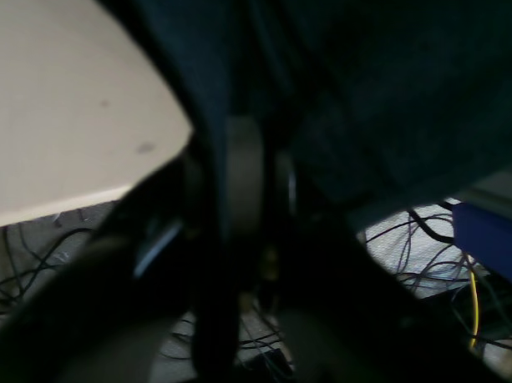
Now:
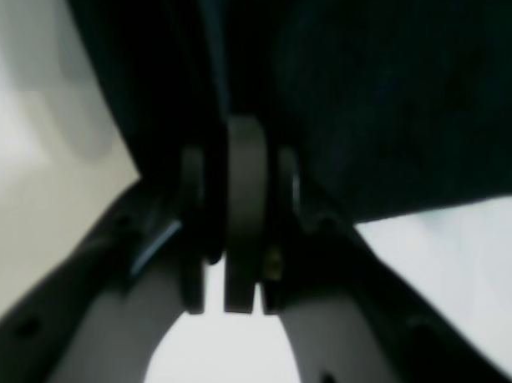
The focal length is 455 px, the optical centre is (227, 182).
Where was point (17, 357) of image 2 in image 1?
on the gripper
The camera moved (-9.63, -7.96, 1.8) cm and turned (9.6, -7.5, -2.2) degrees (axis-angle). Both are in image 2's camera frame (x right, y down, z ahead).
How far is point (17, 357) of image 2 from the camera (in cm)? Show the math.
In image 1: it moves with the camera, so can't triangulate
Estimated depth: about 5.7 cm
